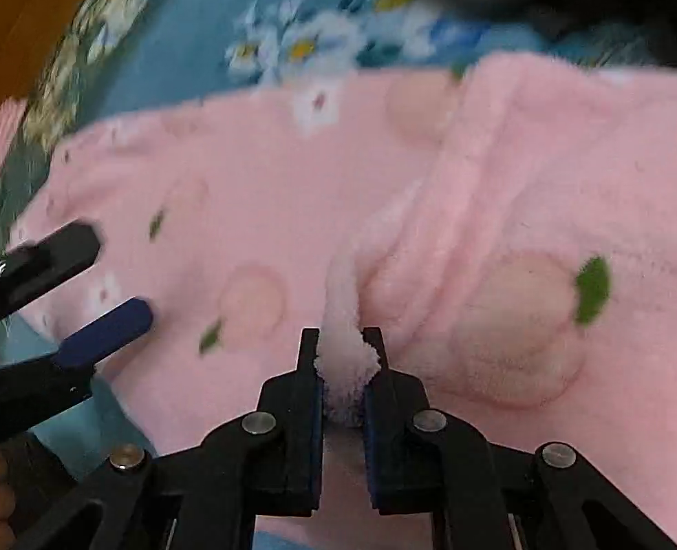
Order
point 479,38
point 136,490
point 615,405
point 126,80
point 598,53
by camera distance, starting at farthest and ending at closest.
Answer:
point 126,80, point 479,38, point 598,53, point 615,405, point 136,490

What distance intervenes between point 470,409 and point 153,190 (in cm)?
20.8

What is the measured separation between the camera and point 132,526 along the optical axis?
0.05 m

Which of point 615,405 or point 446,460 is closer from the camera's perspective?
point 446,460

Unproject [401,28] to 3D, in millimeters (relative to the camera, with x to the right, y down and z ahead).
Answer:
(35, -133, 200)

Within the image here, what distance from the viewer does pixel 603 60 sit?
14.2 cm

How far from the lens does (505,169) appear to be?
118mm

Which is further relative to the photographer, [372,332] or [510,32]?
[510,32]

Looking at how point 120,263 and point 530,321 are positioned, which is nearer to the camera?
point 530,321

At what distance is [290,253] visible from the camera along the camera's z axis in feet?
0.56

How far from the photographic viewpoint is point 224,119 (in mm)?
218

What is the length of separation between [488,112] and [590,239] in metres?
0.05

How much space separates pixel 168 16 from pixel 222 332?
376 millimetres

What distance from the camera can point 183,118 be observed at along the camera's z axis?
238 millimetres

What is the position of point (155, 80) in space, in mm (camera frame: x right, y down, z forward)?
(-171, -177, 333)

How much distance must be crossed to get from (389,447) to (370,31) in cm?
21.6

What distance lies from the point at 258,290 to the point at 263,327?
0.02m

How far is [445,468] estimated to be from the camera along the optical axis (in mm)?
67

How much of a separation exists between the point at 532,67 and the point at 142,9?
0.51 meters

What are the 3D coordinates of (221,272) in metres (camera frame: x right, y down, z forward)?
(-0.053, 0.000, 0.186)

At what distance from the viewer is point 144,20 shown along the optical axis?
1.303 feet

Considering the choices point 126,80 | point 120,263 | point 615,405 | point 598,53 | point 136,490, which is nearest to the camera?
point 136,490

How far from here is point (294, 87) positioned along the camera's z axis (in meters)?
0.20
